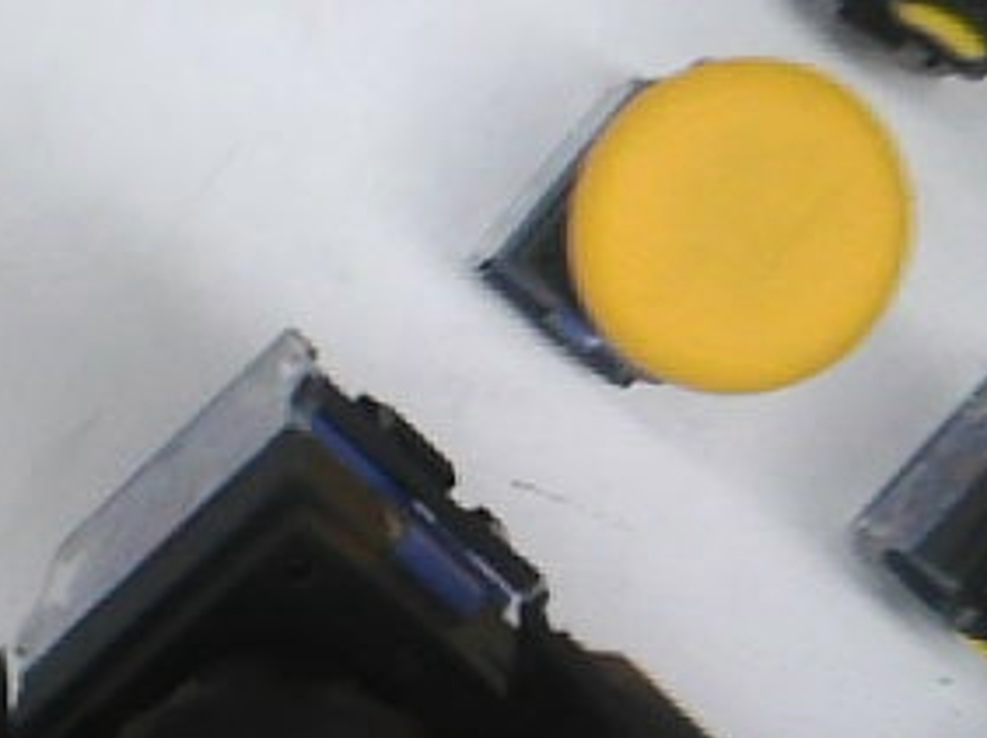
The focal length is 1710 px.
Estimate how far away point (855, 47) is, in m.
0.268
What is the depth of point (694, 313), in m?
0.195
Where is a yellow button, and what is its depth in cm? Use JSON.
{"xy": [740, 201], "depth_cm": 19.4}
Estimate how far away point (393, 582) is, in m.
0.126
